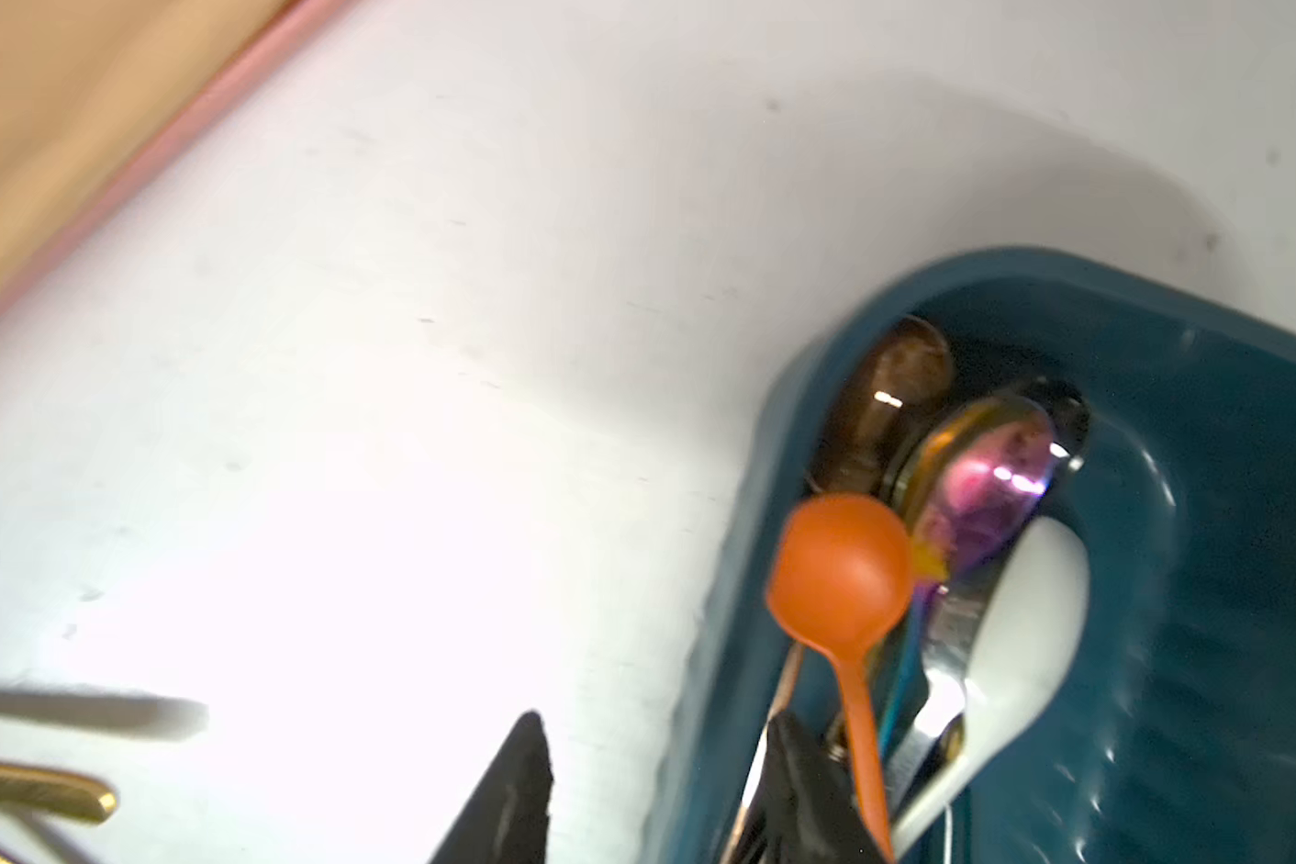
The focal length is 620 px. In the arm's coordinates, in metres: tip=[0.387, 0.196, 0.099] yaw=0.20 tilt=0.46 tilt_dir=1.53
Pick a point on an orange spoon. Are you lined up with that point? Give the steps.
Orange spoon: at (841, 570)
Spot straight below the gripper: (612, 576)
Error right in the picture ≈ 0.055 m
Error up in the picture ≈ 0.009 m
Picture right, in the arm's axes = (cos(yaw), sin(yaw)) = (cos(0.20), sin(0.20)) = (0.980, 0.199)
Picture up, in the arm's axes = (-sin(yaw), cos(yaw)) = (-0.199, 0.980)
Move = error right × picture right + error up × picture up = 0.055 × (0.980, 0.199) + 0.009 × (-0.199, 0.980) = (0.052, 0.020) m
Goal = tip + move = (0.387, 0.196) + (0.052, 0.020) = (0.439, 0.216) m
Length of the move = √(0.052² + 0.020²) = 0.056 m
Lined up (within 0.02 m)? 0.056 ≥ 0.02, so no
